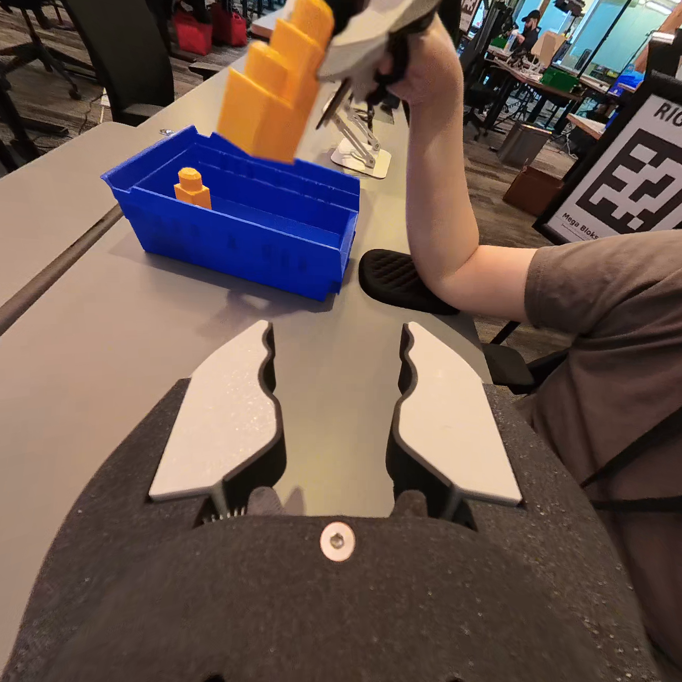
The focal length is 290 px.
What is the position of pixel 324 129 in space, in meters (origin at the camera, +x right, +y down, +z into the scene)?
(-0.053, -0.700, 0.947)

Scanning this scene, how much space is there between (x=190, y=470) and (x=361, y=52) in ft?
0.899

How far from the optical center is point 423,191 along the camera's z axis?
37.6cm

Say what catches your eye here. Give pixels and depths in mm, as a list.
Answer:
- grey table (111, 369): 296 mm
- framed marker sign (627, 166): 573 mm
- blue bin (236, 236): 352 mm

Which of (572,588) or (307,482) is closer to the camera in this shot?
(572,588)

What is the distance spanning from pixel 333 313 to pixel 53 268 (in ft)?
1.158

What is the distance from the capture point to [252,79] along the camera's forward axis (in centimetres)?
18.5

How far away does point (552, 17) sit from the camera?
13.483ft

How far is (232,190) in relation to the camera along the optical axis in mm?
508

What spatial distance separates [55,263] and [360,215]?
50.1cm

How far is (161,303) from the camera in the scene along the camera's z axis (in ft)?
1.177

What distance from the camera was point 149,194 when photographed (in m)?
0.324

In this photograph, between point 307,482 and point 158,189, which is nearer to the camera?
point 307,482

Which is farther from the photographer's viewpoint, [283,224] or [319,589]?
[283,224]

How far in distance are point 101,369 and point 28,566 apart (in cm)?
16.1

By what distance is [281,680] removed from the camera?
0.036m

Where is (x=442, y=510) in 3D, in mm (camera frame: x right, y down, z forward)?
(23, 39, 66)

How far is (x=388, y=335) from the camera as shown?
16.46 inches
